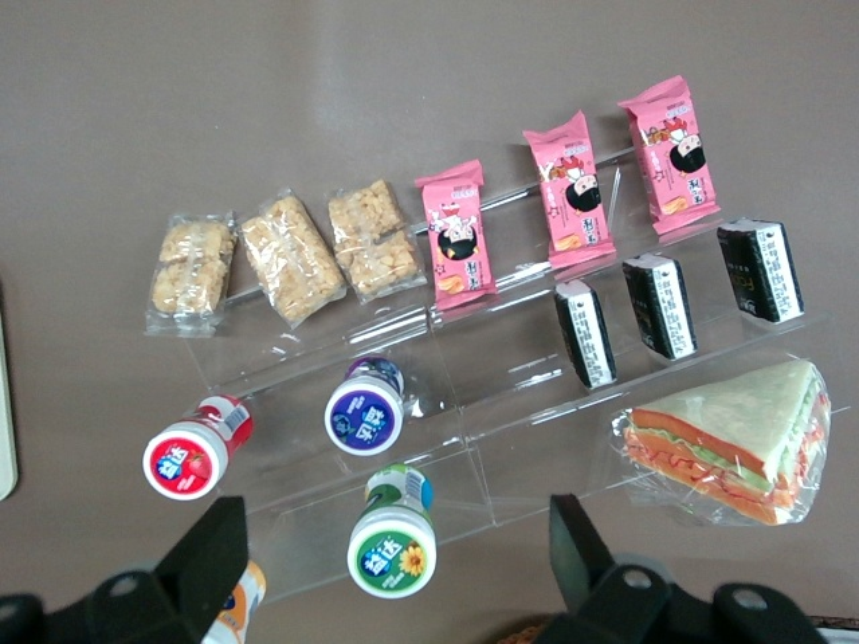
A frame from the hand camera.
**Question:** Assuming the axes x right, y down, z forward, what is the location of the wrapped sandwich in m relative to the camera?
**Answer:** (0.175, 0.067, 0.304)

**Question:** pos of the purple-lidded jar relative to cam, x right, y down, z forward, in m
**Answer:** (-0.048, 0.060, 0.360)

